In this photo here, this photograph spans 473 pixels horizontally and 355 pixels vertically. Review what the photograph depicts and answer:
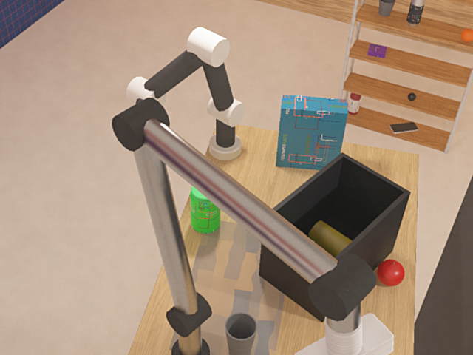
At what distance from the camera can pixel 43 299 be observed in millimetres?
2656

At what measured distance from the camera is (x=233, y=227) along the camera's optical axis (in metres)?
1.726

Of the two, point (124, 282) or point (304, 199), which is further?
point (124, 282)

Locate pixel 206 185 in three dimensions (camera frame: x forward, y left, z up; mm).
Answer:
(968, 45, -12)

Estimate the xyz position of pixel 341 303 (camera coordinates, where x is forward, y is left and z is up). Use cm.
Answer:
(85.0, -13.7, -16.5)

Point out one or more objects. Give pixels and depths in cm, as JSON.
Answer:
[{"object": "box", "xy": [310, 131], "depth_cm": 179.6}, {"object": "cup", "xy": [329, 238], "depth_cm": 153.9}]

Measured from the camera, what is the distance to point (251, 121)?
351.6 cm

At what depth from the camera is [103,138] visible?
3.381m

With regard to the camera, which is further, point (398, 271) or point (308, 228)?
point (308, 228)

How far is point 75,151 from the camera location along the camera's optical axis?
10.831ft

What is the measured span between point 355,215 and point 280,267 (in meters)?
0.291

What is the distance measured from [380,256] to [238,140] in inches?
22.23

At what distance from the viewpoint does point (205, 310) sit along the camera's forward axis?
1307mm

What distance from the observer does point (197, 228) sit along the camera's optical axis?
1694 mm

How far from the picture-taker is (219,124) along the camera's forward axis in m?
1.848

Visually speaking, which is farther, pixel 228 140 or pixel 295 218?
pixel 228 140

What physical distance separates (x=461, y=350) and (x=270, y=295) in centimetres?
58.3

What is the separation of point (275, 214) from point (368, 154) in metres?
1.082
